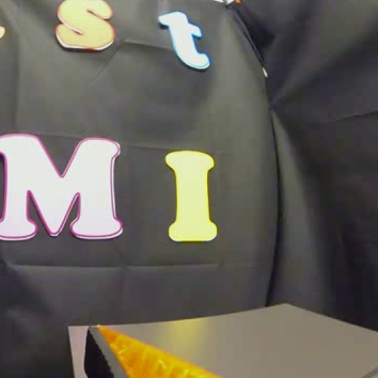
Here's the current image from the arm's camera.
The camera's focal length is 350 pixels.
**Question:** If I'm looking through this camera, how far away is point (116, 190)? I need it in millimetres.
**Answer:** about 862 millimetres

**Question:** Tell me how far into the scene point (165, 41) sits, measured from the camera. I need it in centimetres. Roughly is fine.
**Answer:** about 105 centimetres

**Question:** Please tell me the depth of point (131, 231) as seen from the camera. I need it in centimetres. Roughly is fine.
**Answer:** about 86 centimetres

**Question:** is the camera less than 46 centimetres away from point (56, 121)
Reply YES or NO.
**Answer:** NO

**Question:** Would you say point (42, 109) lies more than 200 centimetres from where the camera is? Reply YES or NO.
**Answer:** NO

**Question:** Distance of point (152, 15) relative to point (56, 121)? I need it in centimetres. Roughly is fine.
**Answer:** about 58 centimetres

